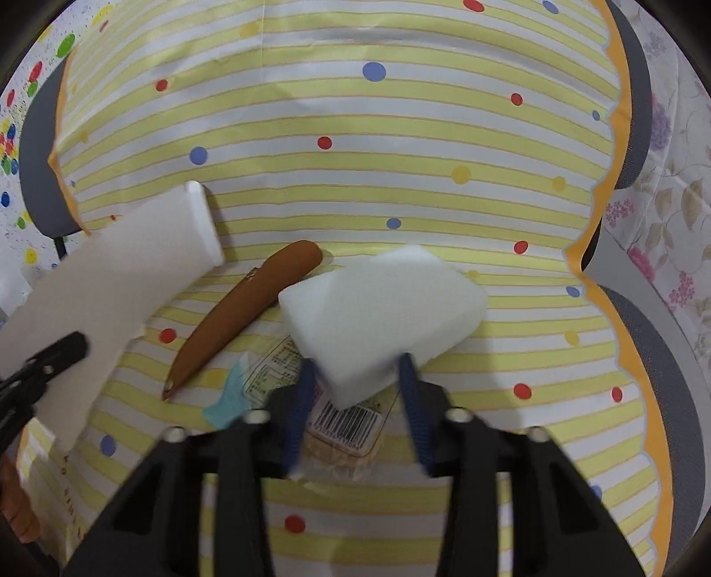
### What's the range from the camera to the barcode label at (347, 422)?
124mm

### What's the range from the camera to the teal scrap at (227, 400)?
127mm

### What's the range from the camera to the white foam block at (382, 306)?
135mm

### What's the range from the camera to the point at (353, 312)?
133mm

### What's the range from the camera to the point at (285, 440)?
71mm

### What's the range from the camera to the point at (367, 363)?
114mm

